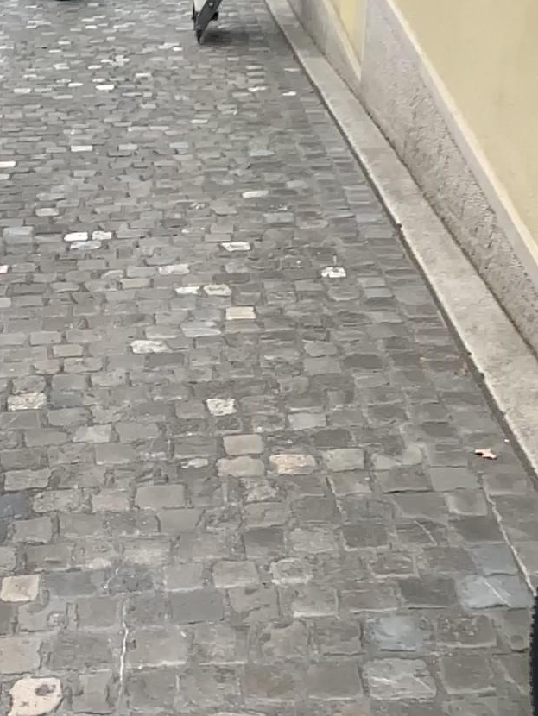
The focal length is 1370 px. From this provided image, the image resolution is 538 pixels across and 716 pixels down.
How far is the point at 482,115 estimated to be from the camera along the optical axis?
3.99 metres

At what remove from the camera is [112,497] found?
2.80m

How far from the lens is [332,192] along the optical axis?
16.3 feet

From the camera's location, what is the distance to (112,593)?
8.08 feet

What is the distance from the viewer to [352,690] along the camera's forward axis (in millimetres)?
2204

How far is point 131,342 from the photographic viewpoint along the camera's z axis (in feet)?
11.8

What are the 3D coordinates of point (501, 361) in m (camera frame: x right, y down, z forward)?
(0.56, 0.01, 3.36)

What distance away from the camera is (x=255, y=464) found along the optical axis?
293 centimetres

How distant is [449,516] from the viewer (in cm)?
272

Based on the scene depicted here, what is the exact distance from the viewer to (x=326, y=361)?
3.48m
